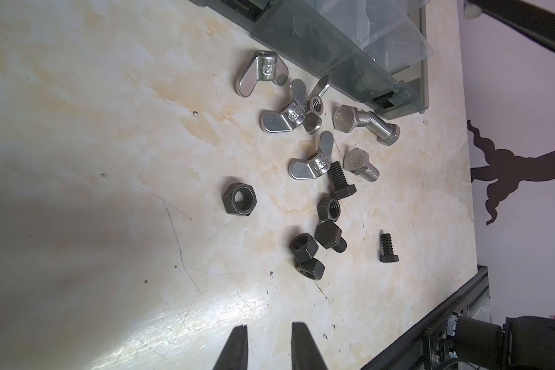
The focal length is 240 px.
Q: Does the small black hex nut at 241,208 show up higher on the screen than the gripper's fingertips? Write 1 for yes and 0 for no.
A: 1
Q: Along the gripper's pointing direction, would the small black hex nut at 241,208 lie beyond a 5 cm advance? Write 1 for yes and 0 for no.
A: 1
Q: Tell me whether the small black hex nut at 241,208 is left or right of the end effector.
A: Left
